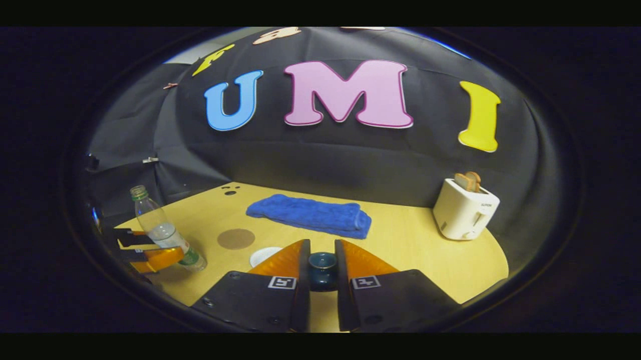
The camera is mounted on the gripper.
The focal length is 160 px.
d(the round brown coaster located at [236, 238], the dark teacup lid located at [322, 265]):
34 cm
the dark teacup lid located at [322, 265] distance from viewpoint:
10 cm
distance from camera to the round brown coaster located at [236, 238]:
34 cm
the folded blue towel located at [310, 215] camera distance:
45 cm
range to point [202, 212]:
44 cm
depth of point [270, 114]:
47 cm
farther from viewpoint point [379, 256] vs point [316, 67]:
point [316, 67]
